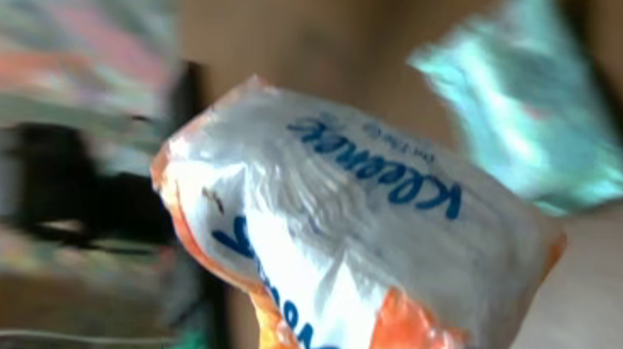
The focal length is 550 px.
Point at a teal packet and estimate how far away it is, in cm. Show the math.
Position in the image: (506, 70)
Opposite edges: (460, 128), (591, 72)
Span in pixels = √((591 − 460)² + (128 − 72)²) = 142 px
Actual span ≈ 6.5 cm
Distance = focal length × actual span / span in pixels = 550 × 6.5 / 142 = 25.2 cm
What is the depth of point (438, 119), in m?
0.331
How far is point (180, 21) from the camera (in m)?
0.748
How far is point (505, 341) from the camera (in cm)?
7.0
